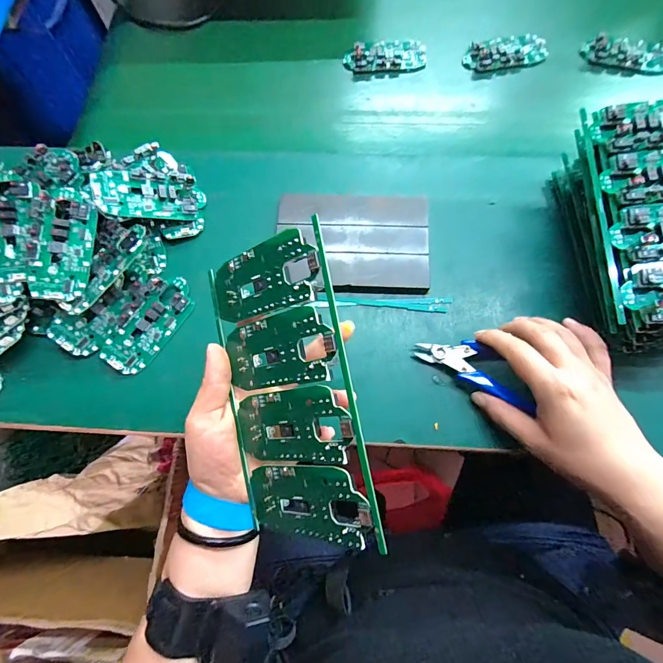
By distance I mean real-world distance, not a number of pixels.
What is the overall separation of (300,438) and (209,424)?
0.222ft

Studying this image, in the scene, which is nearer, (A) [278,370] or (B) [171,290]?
(A) [278,370]

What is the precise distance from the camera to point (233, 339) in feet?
0.859

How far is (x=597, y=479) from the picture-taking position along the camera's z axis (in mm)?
246

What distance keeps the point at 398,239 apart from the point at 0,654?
2.816 feet

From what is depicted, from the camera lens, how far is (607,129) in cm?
29.2

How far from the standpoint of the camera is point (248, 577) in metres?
0.272

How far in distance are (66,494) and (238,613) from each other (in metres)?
0.370

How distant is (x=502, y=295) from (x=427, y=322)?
3.03 inches

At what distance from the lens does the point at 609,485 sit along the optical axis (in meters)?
0.242

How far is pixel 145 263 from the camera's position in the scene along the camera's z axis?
1.162 ft

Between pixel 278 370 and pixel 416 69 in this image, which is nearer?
pixel 278 370

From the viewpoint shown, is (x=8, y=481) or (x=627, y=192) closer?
(x=627, y=192)

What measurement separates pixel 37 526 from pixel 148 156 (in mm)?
488

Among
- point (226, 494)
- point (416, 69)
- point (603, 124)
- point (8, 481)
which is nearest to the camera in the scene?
point (226, 494)

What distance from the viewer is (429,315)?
1.125ft

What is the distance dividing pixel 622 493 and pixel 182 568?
301 mm

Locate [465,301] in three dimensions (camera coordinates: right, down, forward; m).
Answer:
(0.126, -0.028, 0.345)

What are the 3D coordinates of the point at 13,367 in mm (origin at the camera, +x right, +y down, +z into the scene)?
(-293, 33, 337)

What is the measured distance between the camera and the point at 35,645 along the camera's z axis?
0.554 m

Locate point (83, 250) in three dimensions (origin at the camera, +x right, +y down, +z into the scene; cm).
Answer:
(-21.7, -7.1, 32.0)

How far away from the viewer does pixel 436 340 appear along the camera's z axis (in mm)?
338

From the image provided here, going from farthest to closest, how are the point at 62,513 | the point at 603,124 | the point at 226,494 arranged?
the point at 62,513 > the point at 603,124 > the point at 226,494
